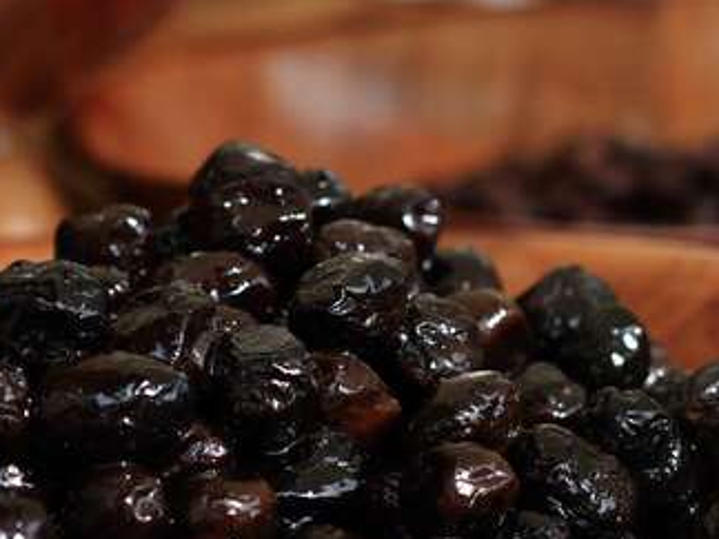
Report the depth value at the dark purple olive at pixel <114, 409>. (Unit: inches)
16.3 inches
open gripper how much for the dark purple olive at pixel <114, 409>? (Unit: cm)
1.6 centimetres
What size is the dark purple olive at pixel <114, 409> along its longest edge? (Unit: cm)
2.3 centimetres
